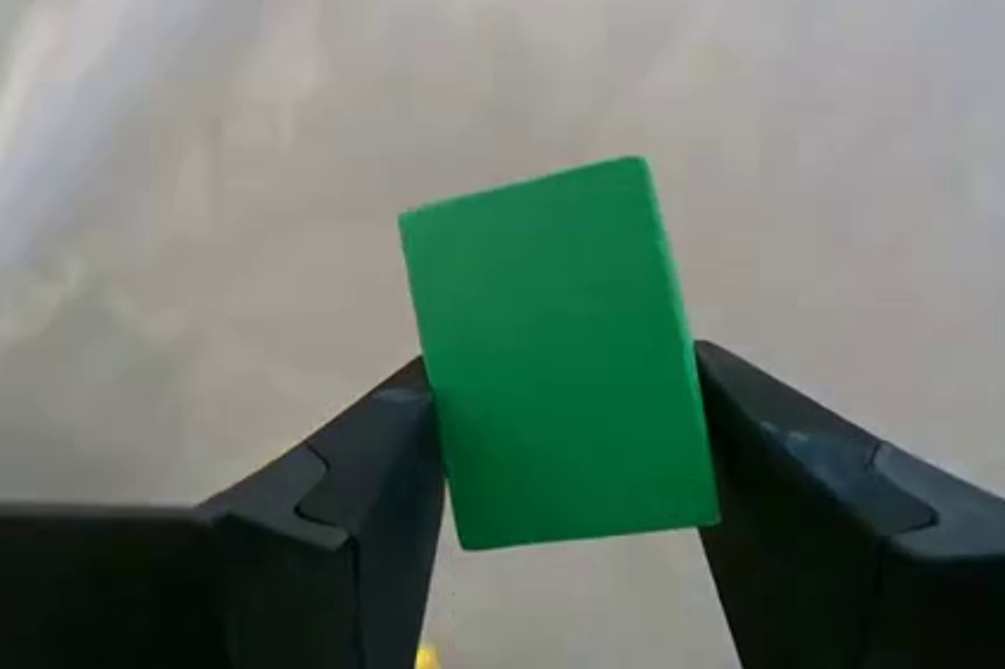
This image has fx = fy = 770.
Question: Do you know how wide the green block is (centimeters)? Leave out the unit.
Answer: 2.9

